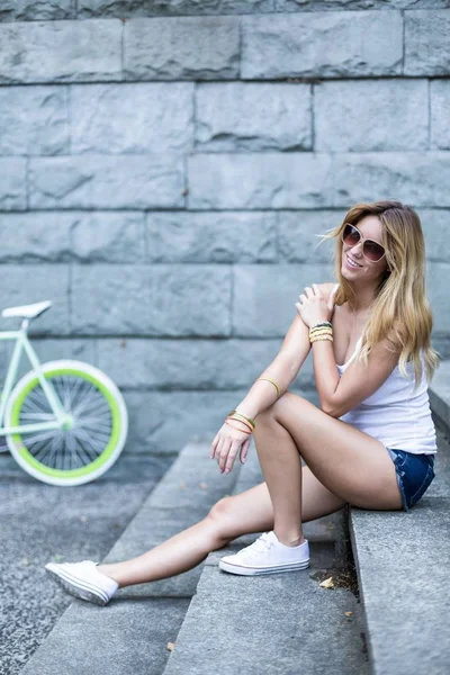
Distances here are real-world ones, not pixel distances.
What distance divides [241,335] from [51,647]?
301 centimetres

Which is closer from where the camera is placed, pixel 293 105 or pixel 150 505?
pixel 150 505

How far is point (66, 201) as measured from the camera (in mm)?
5785

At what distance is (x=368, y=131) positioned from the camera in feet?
18.1

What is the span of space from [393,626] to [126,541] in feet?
7.02

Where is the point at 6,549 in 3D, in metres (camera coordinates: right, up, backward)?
(-1.08, -1.05, -4.30)

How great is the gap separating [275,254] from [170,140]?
1.02m

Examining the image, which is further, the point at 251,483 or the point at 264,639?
the point at 251,483

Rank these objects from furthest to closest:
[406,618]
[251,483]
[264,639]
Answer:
1. [251,483]
2. [264,639]
3. [406,618]

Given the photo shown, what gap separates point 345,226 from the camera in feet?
10.5

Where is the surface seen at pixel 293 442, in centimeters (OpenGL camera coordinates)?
(24, -37, -309)

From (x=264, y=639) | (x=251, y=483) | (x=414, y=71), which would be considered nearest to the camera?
(x=264, y=639)

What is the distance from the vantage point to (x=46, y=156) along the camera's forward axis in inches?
229

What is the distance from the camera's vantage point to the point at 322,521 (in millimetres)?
3893

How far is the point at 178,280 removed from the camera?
18.8 ft

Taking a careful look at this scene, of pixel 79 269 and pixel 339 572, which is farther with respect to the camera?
pixel 79 269

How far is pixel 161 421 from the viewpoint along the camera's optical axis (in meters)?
5.89

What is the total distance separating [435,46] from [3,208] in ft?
9.79

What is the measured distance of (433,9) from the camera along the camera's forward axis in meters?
5.39

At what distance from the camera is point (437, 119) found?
217 inches

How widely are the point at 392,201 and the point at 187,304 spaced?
109 inches

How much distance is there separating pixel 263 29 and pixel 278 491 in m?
3.47

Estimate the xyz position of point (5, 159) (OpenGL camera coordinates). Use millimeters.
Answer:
(-1469, 1191, -5816)
